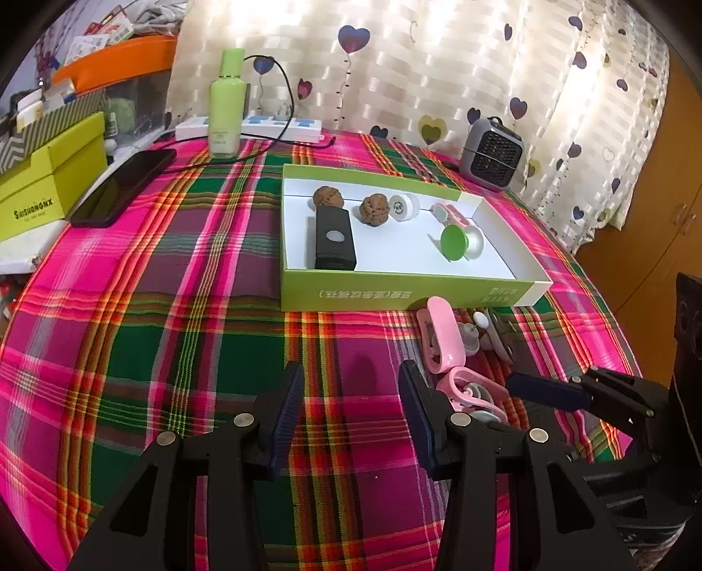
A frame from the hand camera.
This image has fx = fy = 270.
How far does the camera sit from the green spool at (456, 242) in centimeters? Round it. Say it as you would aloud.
Twenty-two centimetres.
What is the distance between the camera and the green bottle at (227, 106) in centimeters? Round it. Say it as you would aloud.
Twenty-four centimetres.
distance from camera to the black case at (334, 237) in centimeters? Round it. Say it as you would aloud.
Eighteen centimetres.
